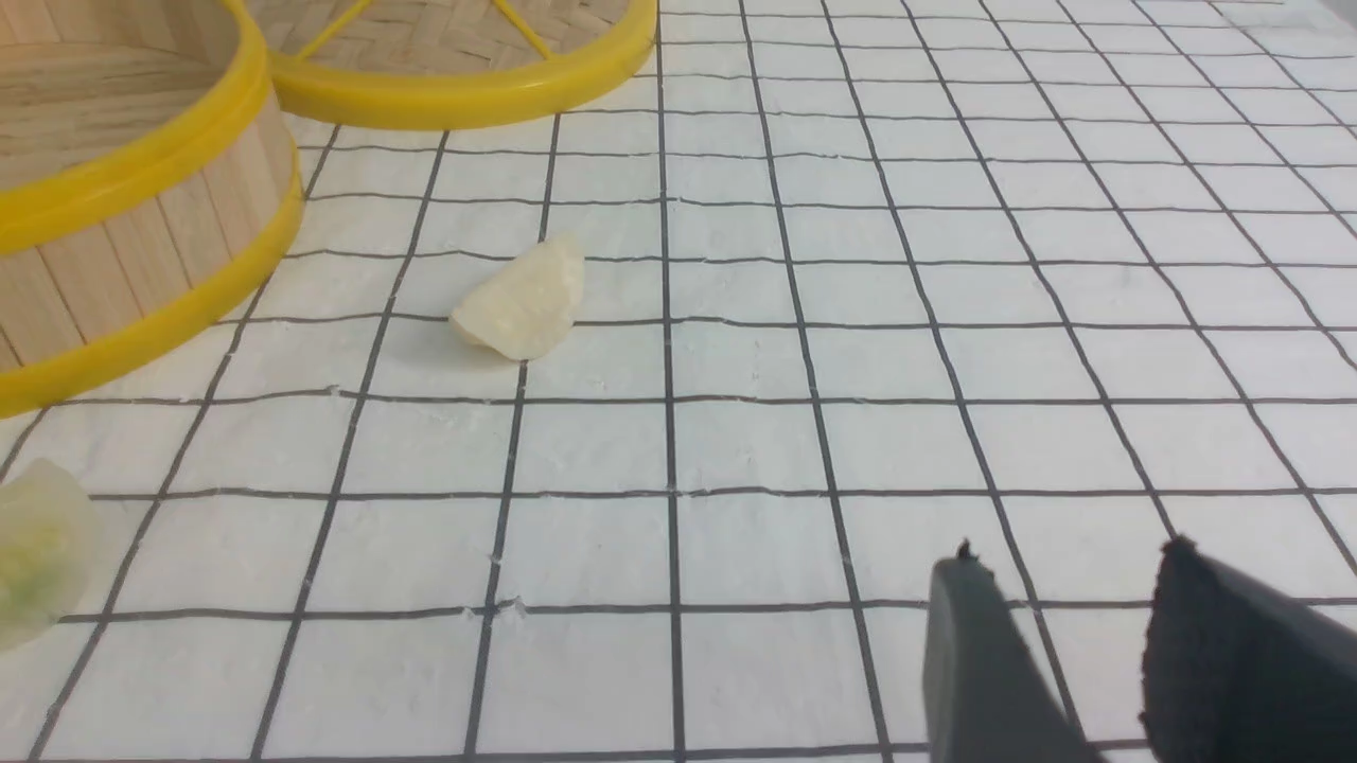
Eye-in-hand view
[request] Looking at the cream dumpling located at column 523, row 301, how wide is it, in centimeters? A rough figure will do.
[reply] 3cm
